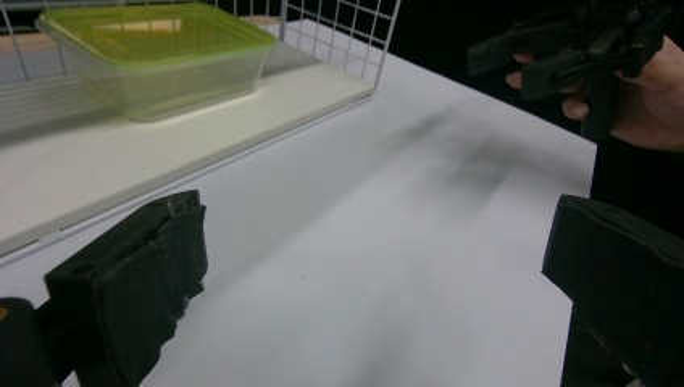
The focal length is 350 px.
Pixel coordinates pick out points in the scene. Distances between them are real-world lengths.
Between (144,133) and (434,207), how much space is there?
0.227 metres

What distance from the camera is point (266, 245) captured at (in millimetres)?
216

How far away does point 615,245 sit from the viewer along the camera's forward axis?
7.1 centimetres

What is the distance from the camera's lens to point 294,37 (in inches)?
20.28

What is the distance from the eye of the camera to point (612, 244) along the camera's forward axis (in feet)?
0.236

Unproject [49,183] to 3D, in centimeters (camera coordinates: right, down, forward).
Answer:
(-16.7, -0.6, 19.8)

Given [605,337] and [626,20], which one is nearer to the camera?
[605,337]

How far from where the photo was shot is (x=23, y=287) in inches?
6.49

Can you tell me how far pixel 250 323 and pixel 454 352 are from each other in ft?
0.357

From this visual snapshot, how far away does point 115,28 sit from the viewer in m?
0.293

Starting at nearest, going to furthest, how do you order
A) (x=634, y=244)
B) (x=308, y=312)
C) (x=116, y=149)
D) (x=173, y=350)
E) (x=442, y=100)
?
(x=634, y=244) → (x=173, y=350) → (x=308, y=312) → (x=116, y=149) → (x=442, y=100)

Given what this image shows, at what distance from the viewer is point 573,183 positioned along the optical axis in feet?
1.207

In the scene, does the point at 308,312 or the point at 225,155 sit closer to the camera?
the point at 308,312

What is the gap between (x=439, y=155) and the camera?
0.352m

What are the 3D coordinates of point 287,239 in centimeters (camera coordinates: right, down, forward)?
(-3.5, 2.9, 22.4)

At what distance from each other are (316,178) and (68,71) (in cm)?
23.0

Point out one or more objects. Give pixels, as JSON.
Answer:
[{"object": "box", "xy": [157, 55]}]

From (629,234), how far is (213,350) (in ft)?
0.534
